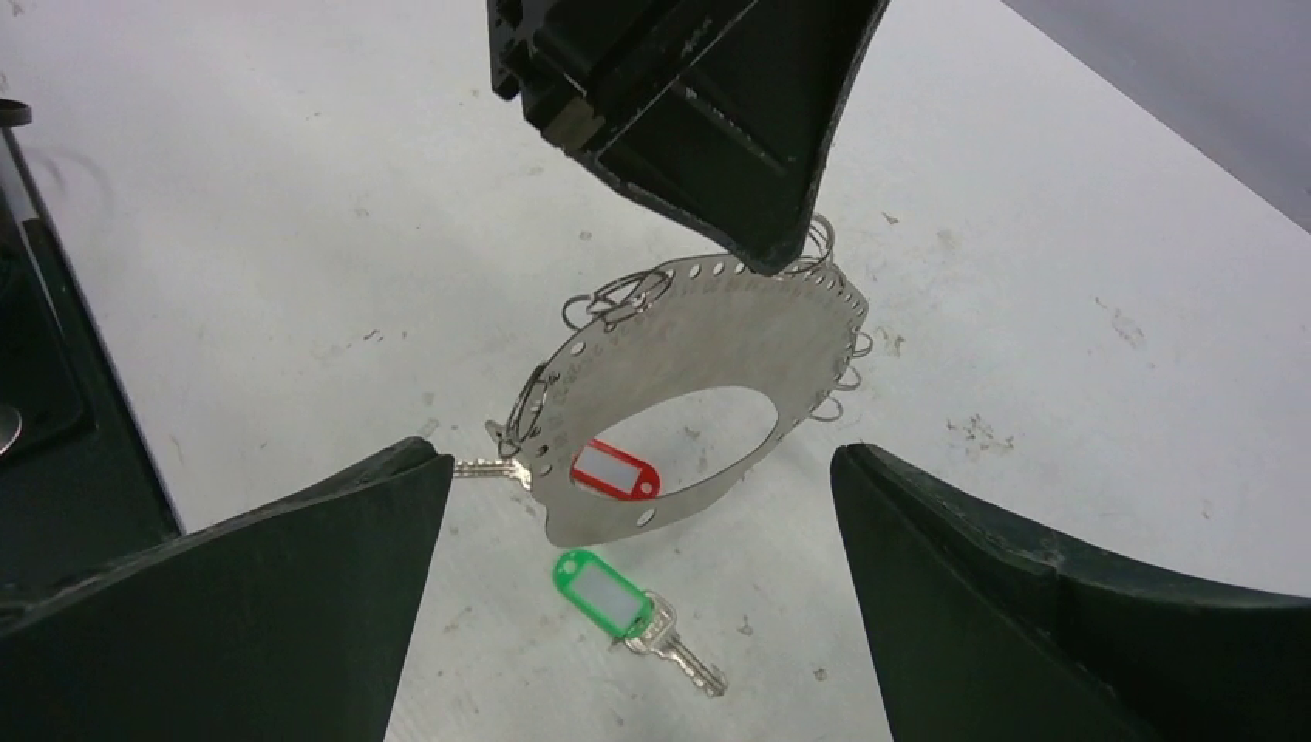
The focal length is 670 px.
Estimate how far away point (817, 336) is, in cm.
25.2
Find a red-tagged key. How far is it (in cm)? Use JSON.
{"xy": [612, 472], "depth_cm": 32.3}
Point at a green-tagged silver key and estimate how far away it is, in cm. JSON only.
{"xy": [629, 611], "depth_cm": 29.2}
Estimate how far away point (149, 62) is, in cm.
41.6
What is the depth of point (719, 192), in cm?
15.4
